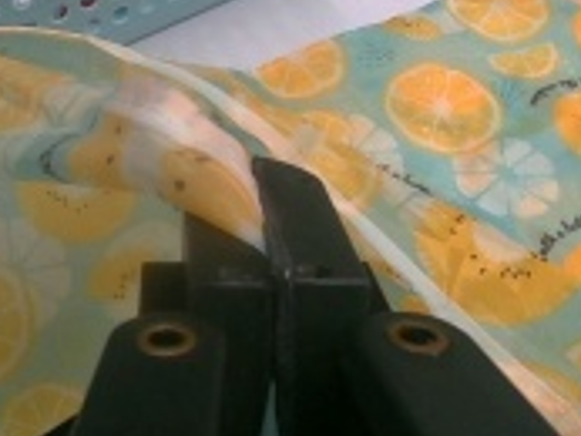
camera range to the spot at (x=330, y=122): 13 inches
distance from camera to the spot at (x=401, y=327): 3 inches
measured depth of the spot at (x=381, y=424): 3 inches
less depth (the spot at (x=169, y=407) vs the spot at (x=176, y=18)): the spot at (x=169, y=407)
